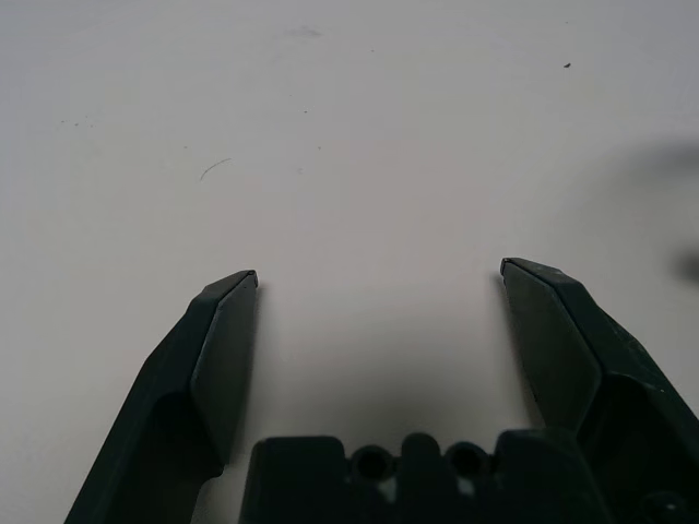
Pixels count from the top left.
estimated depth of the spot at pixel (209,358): 88 mm.
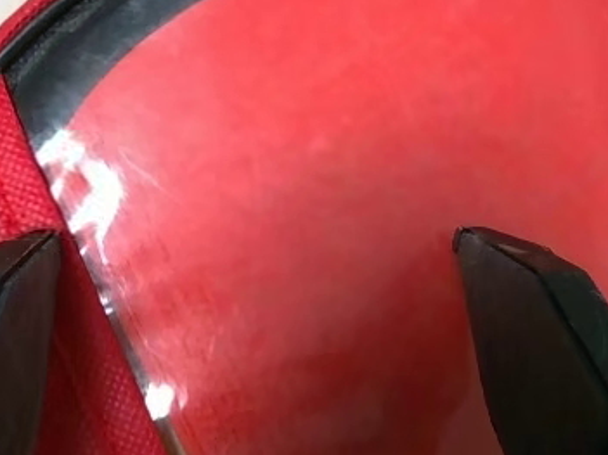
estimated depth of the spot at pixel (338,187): 129 mm.
